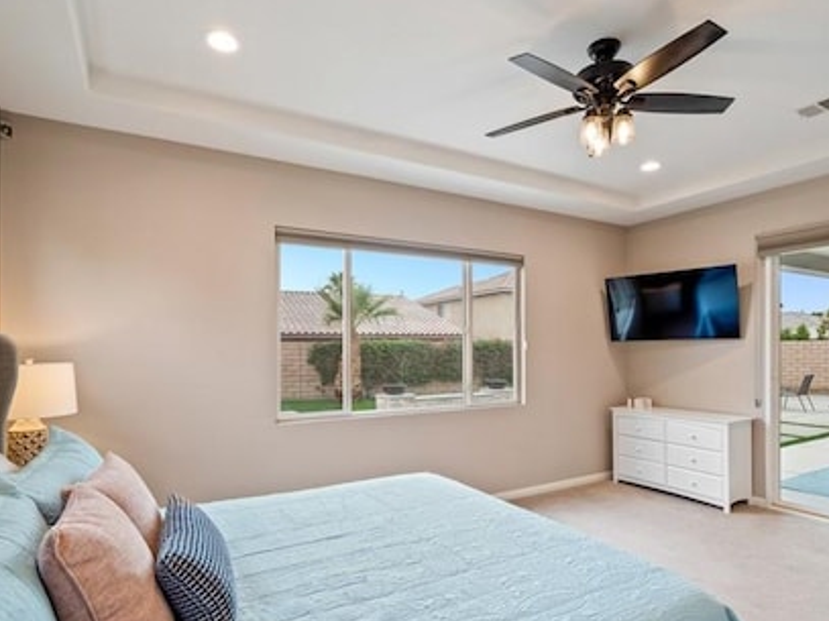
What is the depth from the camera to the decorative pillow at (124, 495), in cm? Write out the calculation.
Edge pixels: (90, 476), (158, 545)
True span across the line of sight ~ 30.3 cm
Span in pixels = sqrt((158 - 90)**2 + (545 - 476)**2) = 97 px
Focal length ~ 520 px
Distance = focal length * true span / span in pixels = 520 * 30.3 / 97 = 162.4 cm
